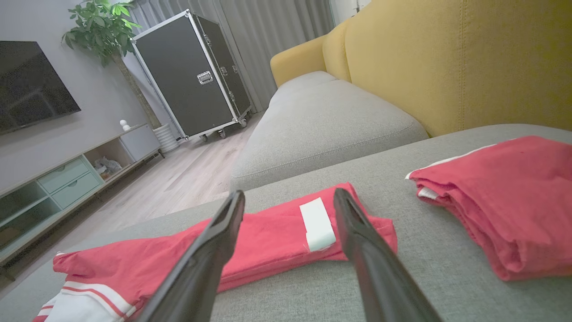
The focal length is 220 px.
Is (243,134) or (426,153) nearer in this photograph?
(426,153)

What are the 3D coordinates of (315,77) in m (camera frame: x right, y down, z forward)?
(0.257, -0.903, 1.961)

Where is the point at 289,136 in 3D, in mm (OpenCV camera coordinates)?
(9, -126, 661)

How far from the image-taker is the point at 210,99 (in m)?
2.486

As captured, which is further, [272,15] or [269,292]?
[272,15]

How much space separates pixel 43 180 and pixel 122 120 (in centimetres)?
131.6

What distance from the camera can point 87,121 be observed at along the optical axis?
236.0 centimetres

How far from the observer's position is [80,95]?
2354 millimetres

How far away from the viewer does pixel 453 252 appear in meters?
0.179

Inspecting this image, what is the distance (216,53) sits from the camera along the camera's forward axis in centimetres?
250.1

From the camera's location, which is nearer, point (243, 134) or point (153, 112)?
point (243, 134)

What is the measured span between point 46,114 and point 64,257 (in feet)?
8.553

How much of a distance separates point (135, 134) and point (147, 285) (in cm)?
287.4

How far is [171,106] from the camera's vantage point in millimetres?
2534

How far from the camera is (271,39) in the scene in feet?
10.377

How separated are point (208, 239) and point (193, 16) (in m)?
2.794

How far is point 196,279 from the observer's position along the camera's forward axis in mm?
65

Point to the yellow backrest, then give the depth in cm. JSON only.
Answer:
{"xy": [447, 63], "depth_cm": 44.5}
